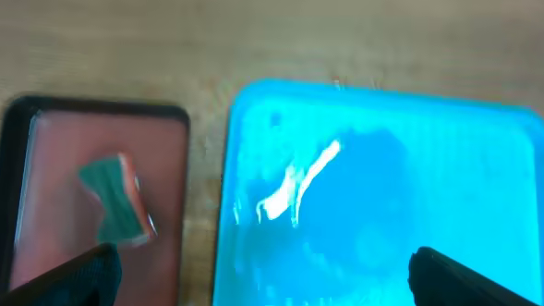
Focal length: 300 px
Question: Give the depth of the tray seen at [386, 200] relative to the camera.
Answer: The tray seen at [386, 200] is at a depth of 363 mm.

Question: In the actual world, the tray seen at [386, 200] is how far from the spot at pixel [83, 205]?
Answer: Measured point to point, the tray seen at [386, 200] and the spot at pixel [83, 205] are 346 mm apart.

Question: How far off is the spot at pixel [346, 60] from whoever took this picture?
Answer: The estimated depth of the spot at pixel [346, 60] from the camera is 386 mm.

